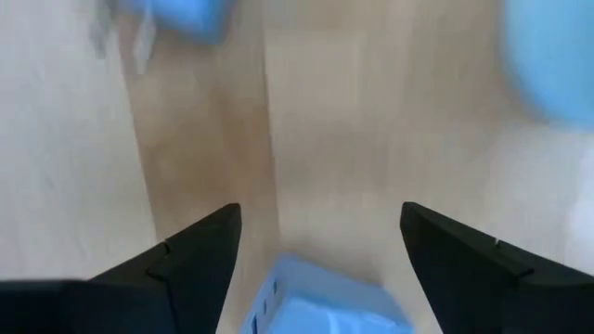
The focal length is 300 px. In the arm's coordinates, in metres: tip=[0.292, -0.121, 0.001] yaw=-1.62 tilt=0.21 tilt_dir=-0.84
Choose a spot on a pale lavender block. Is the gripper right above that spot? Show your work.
Pale lavender block: at (324, 306)
Going straight down, the gripper lands at: (315, 203)
Error right in the image ≈ 0.005 m
Error up in the image ≈ -0.050 m
Image right, in the arm's axes = (cos(yaw), sin(yaw)) = (cos(-1.62), sin(-1.62)) = (-0.049, -0.999)
Image up, in the arm's axes = (-sin(yaw), cos(yaw)) = (0.999, -0.049)
Move = error right × image right + error up × image up = 0.005 × (-0.049, -0.999) + (-0.050) × (0.999, -0.049) = (-0.050, -0.003) m
Goal = tip + move = (0.292, -0.121) + (-0.050, -0.003) = (0.242, -0.124) m
Length of the move = √((-0.050)² + (-0.003)²) = 0.050 m
Lined up (within 0.02 m)? 0.050 ≥ 0.02, so no
